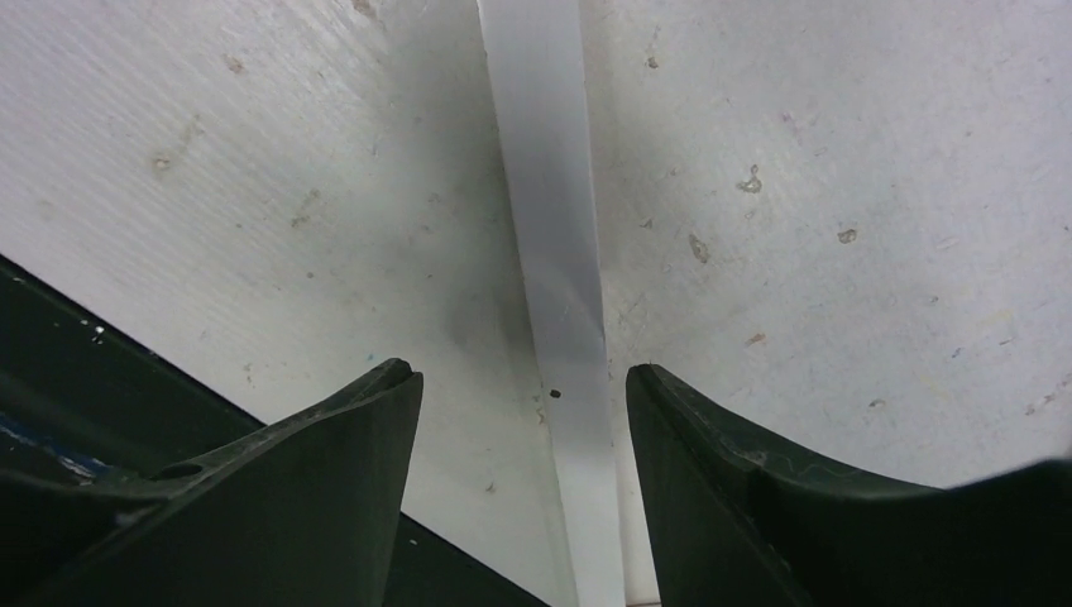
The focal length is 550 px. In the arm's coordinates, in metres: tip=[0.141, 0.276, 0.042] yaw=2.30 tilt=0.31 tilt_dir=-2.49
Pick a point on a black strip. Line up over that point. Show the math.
Black strip: at (76, 381)
Going straight down, the gripper lands at: (519, 310)
Offset right in the image ≈ -0.150 m
Offset up in the image ≈ -0.025 m
Image right, in the arm's axes = (cos(yaw), sin(yaw)) = (cos(2.30), sin(2.30)) = (-0.666, 0.746)
Image up, in the arm's axes = (-sin(yaw), cos(yaw)) = (-0.746, -0.666)
Move = offset right × image right + offset up × image up = -0.150 × (-0.666, 0.746) + (-0.025) × (-0.746, -0.666) = (0.119, -0.095) m
Goal = tip + move = (0.141, 0.276) + (0.119, -0.095) = (0.260, 0.181) m
Length of the move = √(0.119² + (-0.095)²) = 0.152 m
Lined up already (within 0.02 m)? 0.152 ≥ 0.02, so no
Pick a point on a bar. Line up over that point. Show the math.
Bar: at (558, 253)
Going straight down, the gripper lands at: (519, 310)
Offset right in the image ≈ 0.012 m
Offset up in the image ≈ 0.022 m
Image right, in the arm's axes = (cos(yaw), sin(yaw)) = (cos(2.30), sin(2.30)) = (-0.666, 0.746)
Image up, in the arm's axes = (-sin(yaw), cos(yaw)) = (-0.746, -0.666)
Move = offset right × image right + offset up × image up = 0.012 × (-0.666, 0.746) + 0.022 × (-0.746, -0.666) = (-0.024, -0.006) m
Goal = tip + move = (0.141, 0.276) + (-0.024, -0.006) = (0.117, 0.270) m
Length of the move = √((-0.024)² + (-0.006)²) = 0.025 m
Lined up already (within 0.02 m)? 0.025 ≥ 0.02, so no
